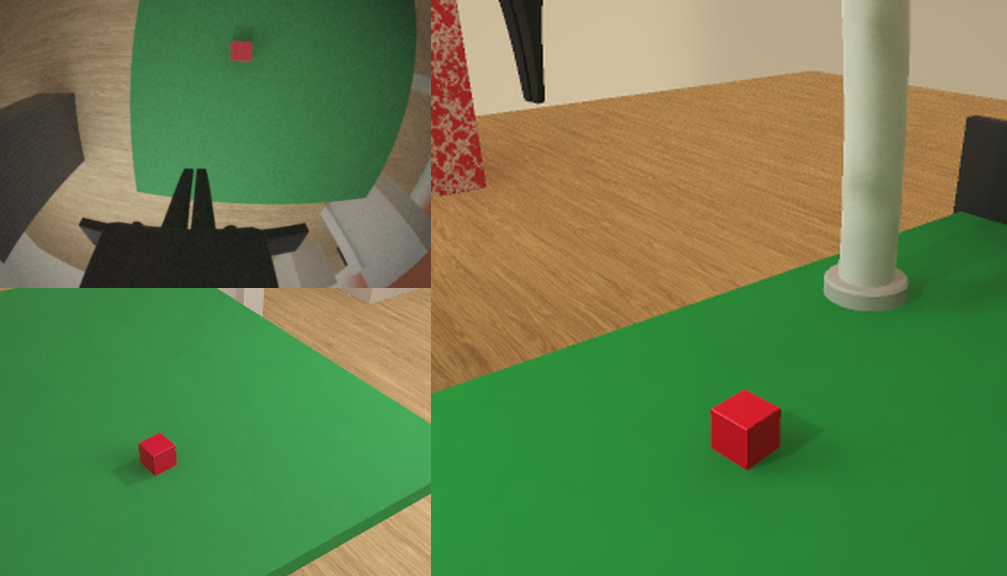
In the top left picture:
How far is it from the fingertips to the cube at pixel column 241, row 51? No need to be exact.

~25 centimetres

